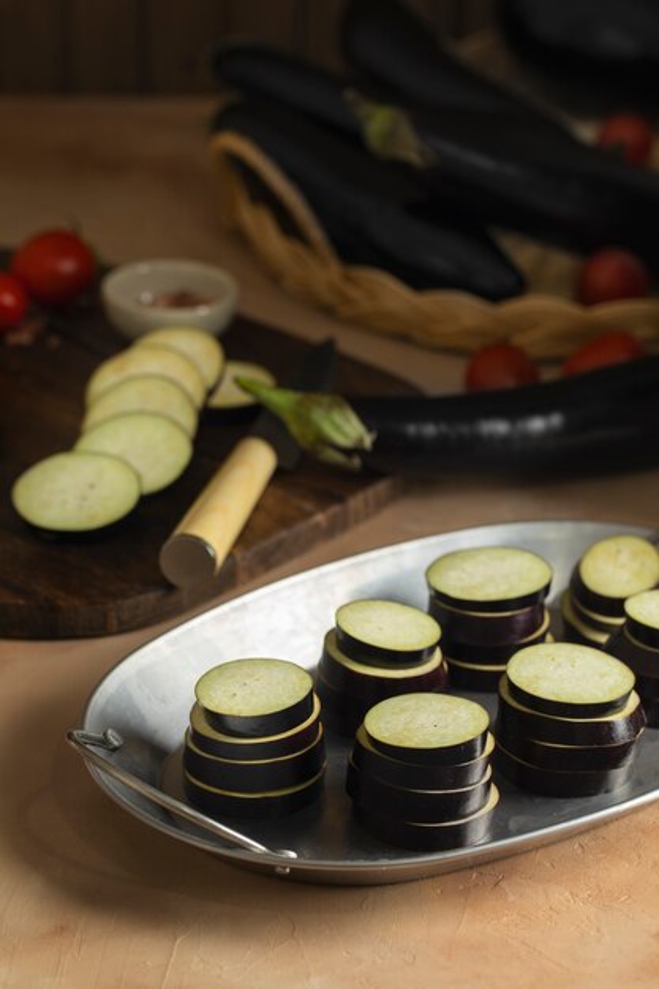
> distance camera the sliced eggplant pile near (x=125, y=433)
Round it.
Roughly 1.4 metres.
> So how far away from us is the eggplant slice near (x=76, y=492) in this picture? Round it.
Roughly 1.3 metres.
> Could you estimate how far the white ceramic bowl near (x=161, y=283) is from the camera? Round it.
Roughly 1.6 metres.
